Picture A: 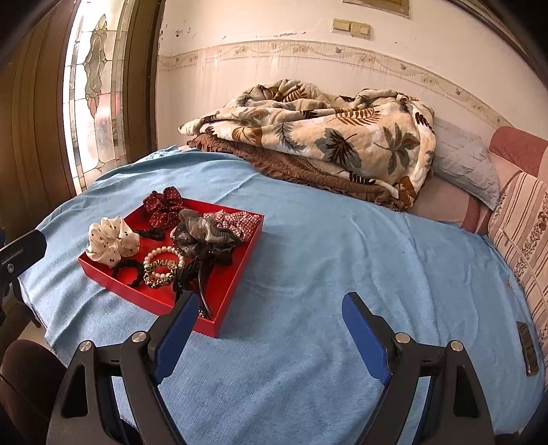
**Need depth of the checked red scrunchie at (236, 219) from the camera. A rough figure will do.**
14 inches.

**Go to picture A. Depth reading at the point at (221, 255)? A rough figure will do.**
11 inches.

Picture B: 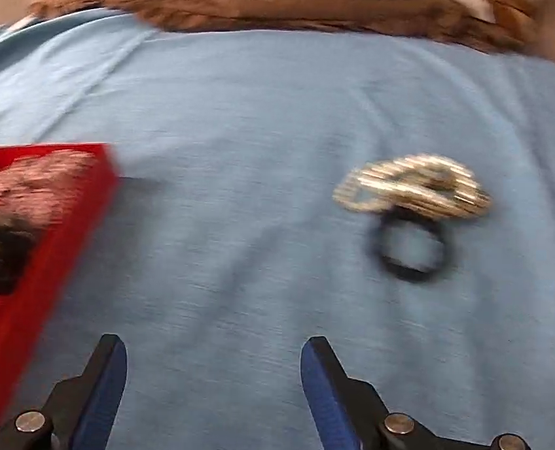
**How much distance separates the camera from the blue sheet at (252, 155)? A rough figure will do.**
12 inches.

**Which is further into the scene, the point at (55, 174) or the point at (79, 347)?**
The point at (55, 174).

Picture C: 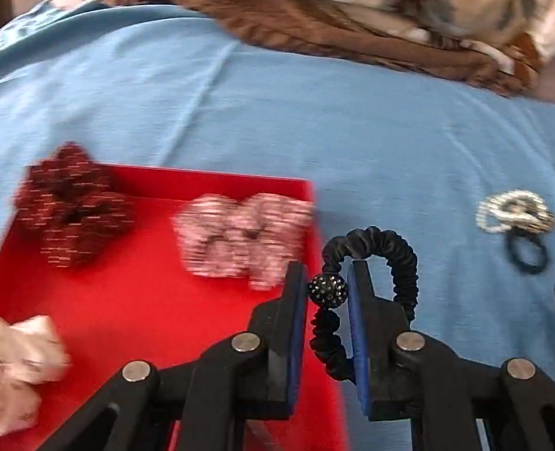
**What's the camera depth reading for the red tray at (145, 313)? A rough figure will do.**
9 inches.

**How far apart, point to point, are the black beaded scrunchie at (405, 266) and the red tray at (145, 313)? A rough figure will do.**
7 inches.

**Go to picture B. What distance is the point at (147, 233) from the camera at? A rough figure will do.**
10 inches.

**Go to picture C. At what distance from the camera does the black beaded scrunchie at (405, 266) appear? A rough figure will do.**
5 inches.

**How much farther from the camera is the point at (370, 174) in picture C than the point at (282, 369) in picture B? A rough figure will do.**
6 inches.

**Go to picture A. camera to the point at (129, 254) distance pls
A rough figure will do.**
11 inches.

